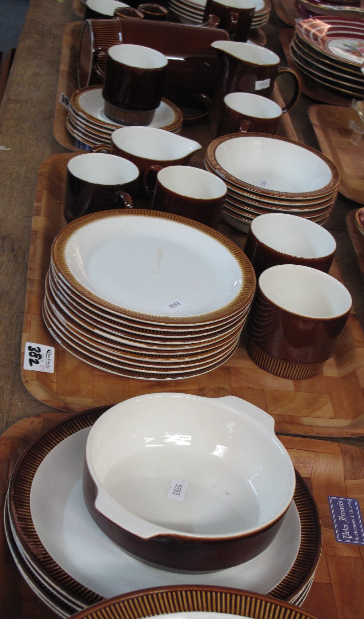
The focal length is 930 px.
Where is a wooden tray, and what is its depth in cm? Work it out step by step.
Position in the image: (72, 86)
Edges: (59, 83), (289, 118)
Apparent size = √((289 − 59)² + (118 − 83)²) = 233 px
Real size ≈ 42.6 cm
Distance from the camera = focal length × real size ÷ apparent size = 930 × 42.6 ÷ 233 = 170.0 cm
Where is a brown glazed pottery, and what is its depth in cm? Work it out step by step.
Position in the image: (161, 39)
Edges: (80, 39), (217, 65)
Apparent size = √((217 − 80)² + (65 − 39)²) = 139 px
Real size ≈ 23.7 cm
Distance from the camera = focal length × real size ÷ apparent size = 930 × 23.7 ÷ 139 = 158.6 cm
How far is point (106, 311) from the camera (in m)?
1.01
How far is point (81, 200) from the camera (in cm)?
121.4
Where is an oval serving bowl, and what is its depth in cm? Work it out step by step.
Position in the image: (188, 480)
Edges: (85, 462), (291, 499)
Apparent size = √((291 − 85)² + (499 − 462)²) = 209 px
Real size ≈ 20.3 cm
Distance from the camera = focal length × real size ÷ apparent size = 930 × 20.3 ÷ 209 = 90.3 cm
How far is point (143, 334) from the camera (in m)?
1.01
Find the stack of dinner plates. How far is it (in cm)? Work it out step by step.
Position in the image: (146, 295)
Edges: (46, 280), (249, 307)
Apparent size = √((249 − 46)² + (307 − 280)²) = 205 px
Real size ≈ 23.7 cm
Distance from the camera = focal length × real size ÷ apparent size = 930 × 23.7 ÷ 205 = 107.5 cm
